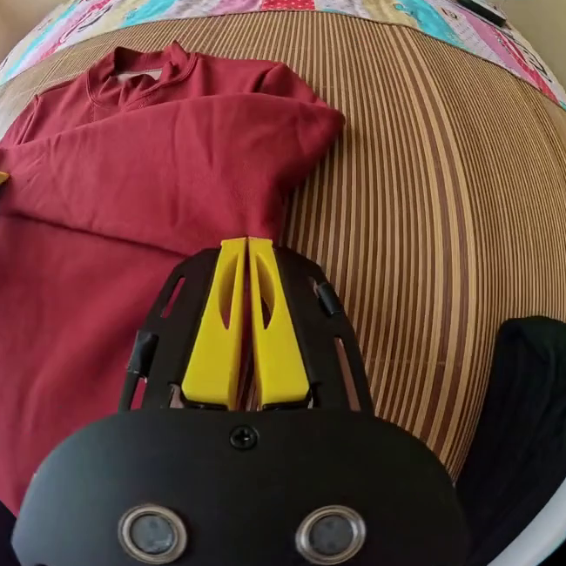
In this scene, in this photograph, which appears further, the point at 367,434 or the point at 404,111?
the point at 404,111

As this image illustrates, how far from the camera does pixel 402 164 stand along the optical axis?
211 mm

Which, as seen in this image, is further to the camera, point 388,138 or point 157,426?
point 388,138

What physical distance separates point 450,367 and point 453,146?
22.7 cm

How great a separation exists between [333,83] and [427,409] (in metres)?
0.35

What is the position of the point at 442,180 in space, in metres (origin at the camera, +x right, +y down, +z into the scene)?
(0.167, -0.096, 0.208)

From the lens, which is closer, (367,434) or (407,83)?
(367,434)

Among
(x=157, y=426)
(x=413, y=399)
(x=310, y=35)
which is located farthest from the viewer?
(x=310, y=35)

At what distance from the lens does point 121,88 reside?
0.666 ft

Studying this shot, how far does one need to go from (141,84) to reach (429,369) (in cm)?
43.5

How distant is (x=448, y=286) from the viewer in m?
0.19

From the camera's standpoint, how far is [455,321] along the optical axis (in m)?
0.19

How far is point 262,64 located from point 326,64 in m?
0.09

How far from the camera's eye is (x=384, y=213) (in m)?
0.20

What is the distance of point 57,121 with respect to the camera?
19.9 cm

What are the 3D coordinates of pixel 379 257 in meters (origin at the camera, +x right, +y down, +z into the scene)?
(0.080, -0.020, 0.196)

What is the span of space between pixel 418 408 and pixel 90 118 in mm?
476

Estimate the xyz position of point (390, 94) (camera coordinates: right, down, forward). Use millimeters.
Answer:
(141, -219, 227)

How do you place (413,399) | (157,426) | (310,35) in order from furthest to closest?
(310,35) > (413,399) > (157,426)

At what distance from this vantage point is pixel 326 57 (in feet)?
0.78

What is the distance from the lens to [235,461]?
45 millimetres

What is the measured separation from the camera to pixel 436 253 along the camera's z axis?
198 mm

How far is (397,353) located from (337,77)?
0.992 feet
